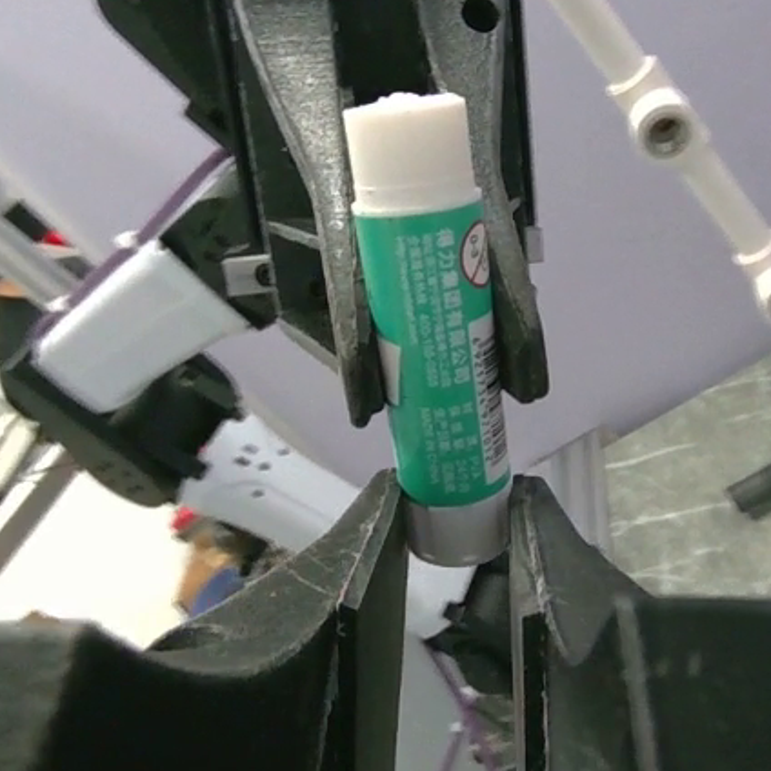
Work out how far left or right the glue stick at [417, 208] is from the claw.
Left: 0.5 centimetres.
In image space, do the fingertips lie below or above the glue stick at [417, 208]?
Below.
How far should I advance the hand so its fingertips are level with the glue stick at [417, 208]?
0.8 centimetres.
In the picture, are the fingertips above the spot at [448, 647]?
Yes.
